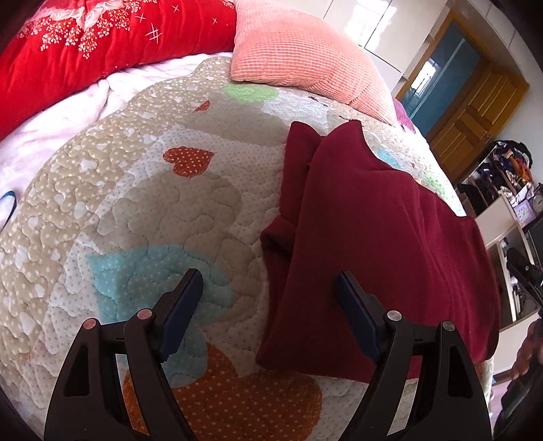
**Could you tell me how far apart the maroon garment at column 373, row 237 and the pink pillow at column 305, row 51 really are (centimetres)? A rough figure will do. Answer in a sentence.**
The distance of the maroon garment at column 373, row 237 from the pink pillow at column 305, row 51 is about 32 cm.

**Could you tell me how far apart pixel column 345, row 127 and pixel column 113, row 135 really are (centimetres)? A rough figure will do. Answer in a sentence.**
The distance of pixel column 345, row 127 from pixel column 113, row 135 is about 24 cm.

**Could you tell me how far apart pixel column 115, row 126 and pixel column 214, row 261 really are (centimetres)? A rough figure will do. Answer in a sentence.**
The distance of pixel column 115, row 126 from pixel column 214, row 261 is about 18 cm.

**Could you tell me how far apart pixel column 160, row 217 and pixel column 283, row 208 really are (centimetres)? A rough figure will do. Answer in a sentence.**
The distance of pixel column 160, row 217 from pixel column 283, row 208 is about 9 cm.

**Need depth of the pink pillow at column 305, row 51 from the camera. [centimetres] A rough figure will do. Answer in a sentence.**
The z-distance from the camera to the pink pillow at column 305, row 51 is 26 cm.

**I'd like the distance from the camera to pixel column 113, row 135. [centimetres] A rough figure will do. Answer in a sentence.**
From the lens, pixel column 113, row 135 is about 15 cm away.

